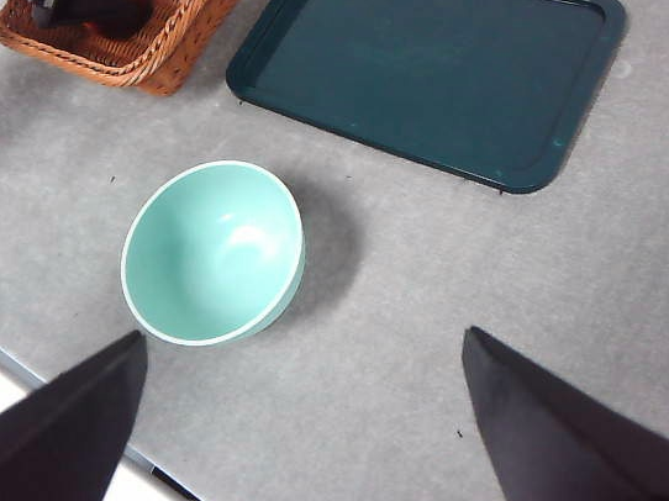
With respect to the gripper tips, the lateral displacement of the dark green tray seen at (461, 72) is 4.4 inches right.
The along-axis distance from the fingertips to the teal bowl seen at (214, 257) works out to 10.0 inches.
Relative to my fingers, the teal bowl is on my left.
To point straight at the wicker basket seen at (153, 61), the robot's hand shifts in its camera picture up.
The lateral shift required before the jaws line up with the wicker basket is 4.4 inches left.
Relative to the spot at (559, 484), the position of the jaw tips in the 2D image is higher.
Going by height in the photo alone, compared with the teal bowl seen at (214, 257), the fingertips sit lower.
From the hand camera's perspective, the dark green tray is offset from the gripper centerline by 0.9 inches up.
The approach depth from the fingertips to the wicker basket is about 12.7 inches.
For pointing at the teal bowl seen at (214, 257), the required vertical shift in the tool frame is down.
